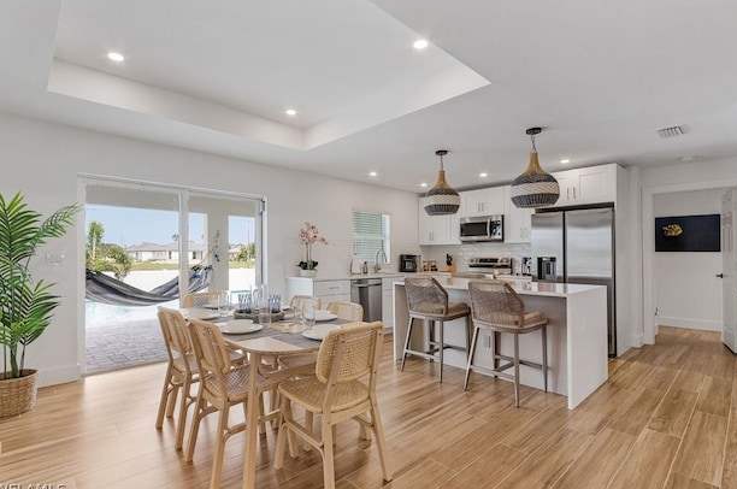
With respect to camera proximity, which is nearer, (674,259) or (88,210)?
(88,210)

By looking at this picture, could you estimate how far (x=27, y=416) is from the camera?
9.26ft

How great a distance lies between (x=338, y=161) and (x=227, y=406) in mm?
3500

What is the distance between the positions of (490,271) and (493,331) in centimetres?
290

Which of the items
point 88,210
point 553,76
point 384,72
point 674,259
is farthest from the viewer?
point 674,259

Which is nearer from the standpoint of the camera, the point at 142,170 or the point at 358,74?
the point at 358,74

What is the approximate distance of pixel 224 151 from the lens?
4.37 metres

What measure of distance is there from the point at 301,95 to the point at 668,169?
486 centimetres

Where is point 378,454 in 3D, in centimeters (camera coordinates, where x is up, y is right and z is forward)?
(-120, 6, 214)

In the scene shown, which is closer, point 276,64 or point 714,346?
point 276,64

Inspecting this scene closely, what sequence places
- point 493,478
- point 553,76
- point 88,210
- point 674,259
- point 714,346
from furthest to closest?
point 674,259, point 714,346, point 88,210, point 553,76, point 493,478

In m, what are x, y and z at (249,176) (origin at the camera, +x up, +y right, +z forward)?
(0.88, -1.54, 4.88)

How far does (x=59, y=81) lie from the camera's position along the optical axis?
112 inches

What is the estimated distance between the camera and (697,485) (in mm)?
2000

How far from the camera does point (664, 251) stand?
237 inches

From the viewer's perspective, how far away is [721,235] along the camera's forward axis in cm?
518

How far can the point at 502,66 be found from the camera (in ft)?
7.98

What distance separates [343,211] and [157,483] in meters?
4.44

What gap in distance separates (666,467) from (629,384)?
1.54 meters

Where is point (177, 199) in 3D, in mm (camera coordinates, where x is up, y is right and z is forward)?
(532, -2247, 4413)

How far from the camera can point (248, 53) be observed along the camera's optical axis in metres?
2.70

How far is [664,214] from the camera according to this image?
19.8 ft

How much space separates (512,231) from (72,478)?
563 centimetres
